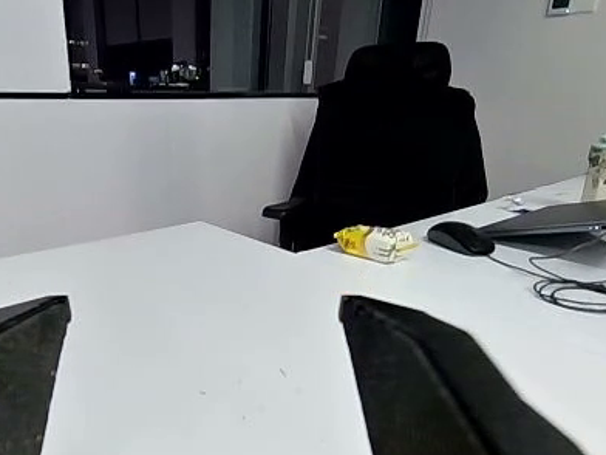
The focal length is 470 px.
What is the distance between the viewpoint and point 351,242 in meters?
0.735

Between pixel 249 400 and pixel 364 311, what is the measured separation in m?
0.295

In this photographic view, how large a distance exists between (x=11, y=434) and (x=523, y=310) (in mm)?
589

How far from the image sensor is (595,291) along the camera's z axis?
0.643 m

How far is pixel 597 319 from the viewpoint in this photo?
0.565m

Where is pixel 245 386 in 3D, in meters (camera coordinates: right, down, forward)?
(-0.047, 0.131, 0.374)

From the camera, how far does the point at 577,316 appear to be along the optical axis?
56.6 cm

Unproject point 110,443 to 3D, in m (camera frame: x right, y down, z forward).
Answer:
(-0.132, 0.149, 0.295)

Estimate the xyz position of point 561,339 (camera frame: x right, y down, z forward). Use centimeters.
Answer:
(25.3, 11.4, 51.2)

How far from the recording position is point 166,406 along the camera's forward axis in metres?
0.338

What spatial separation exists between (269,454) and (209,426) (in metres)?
0.050

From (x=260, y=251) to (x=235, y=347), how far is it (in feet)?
0.953

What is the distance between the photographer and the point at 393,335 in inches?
3.14

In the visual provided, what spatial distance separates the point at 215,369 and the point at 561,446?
1.193ft

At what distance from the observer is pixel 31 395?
73mm

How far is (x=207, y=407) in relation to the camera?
1.122ft

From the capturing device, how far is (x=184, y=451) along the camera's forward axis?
0.972 feet

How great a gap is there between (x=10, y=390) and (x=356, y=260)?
0.643 meters
